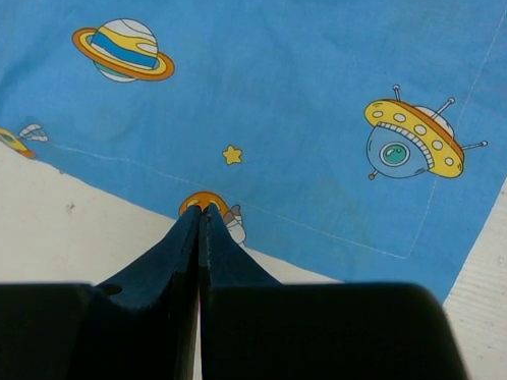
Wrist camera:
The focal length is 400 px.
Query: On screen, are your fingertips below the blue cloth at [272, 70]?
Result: Yes
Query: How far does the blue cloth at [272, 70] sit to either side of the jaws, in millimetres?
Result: Right: 36 millimetres
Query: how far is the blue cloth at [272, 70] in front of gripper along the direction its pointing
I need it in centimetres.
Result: 9.5 centimetres
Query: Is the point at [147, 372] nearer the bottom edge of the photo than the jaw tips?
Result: Yes
